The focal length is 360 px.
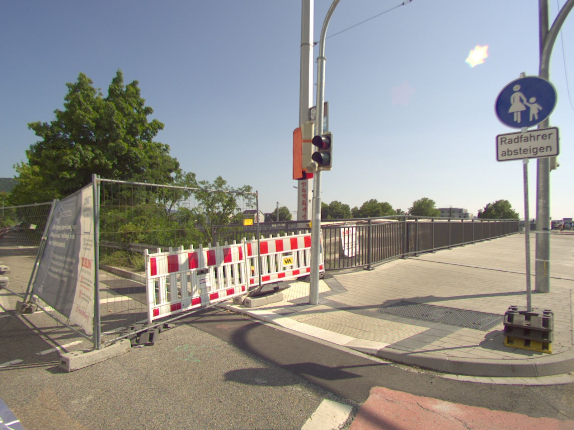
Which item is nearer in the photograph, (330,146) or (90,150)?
(330,146)

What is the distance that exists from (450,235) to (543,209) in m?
8.62

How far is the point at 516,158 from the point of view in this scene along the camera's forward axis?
14.4 ft

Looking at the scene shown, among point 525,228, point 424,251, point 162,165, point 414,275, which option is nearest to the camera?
point 414,275

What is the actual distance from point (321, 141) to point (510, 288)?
4855mm

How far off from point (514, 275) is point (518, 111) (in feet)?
19.1

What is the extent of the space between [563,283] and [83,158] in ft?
66.8

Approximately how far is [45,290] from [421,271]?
947 cm

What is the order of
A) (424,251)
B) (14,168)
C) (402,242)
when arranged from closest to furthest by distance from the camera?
(402,242) → (424,251) → (14,168)

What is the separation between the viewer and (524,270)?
965cm

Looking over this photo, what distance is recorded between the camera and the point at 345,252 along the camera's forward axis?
869cm

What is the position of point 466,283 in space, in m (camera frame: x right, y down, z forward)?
(3.76, 1.40, 7.76)

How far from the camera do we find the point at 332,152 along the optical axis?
5942 mm

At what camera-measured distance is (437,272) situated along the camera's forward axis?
9.06m

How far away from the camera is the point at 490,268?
392 inches

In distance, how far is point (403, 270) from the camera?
9.41 m

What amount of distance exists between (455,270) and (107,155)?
1867 cm

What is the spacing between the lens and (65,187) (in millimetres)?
18860

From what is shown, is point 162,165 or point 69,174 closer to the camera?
point 162,165

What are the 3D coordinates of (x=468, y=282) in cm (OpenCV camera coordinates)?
(390, 143, 798)

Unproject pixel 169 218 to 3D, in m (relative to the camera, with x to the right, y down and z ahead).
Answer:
(-6.47, 0.20, 19.34)

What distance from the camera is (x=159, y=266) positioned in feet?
35.4
